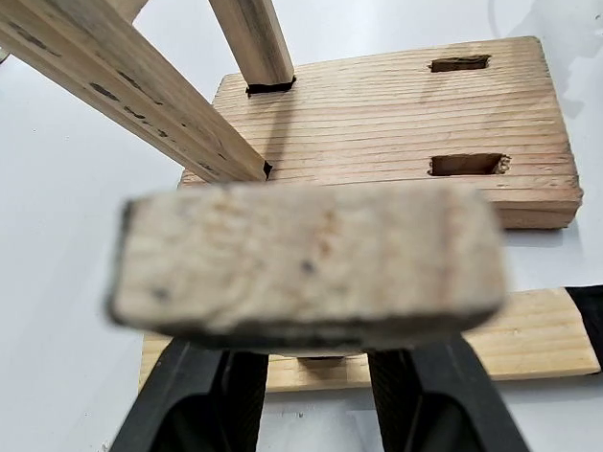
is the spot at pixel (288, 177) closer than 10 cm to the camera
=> Nope.
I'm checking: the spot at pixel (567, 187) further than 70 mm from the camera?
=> Yep.
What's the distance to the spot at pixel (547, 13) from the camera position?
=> 24.8 cm.
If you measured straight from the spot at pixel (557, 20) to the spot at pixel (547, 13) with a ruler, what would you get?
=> 1.2 cm.
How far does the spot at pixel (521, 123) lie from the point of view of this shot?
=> 16.7 cm.
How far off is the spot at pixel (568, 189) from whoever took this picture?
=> 14.0 cm.
